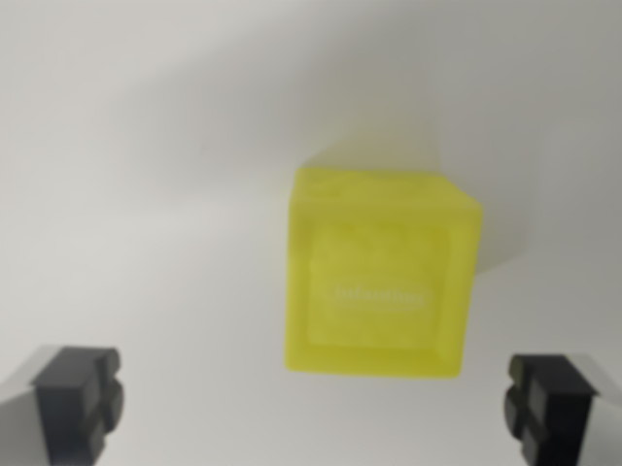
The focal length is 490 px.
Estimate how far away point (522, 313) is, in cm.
19.9
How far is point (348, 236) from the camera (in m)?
0.134
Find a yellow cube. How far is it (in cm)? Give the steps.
Pixel: (383, 251)
Edges: (289, 269), (472, 277)
Size in pixels = √((472 − 289)² + (277 − 269)²) = 183 px
Actual size ≈ 5.0 cm
Depth = focal length × actual size ÷ size in pixels = 490 × 5.0 ÷ 183 = 13.4 cm
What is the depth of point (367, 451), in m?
0.218
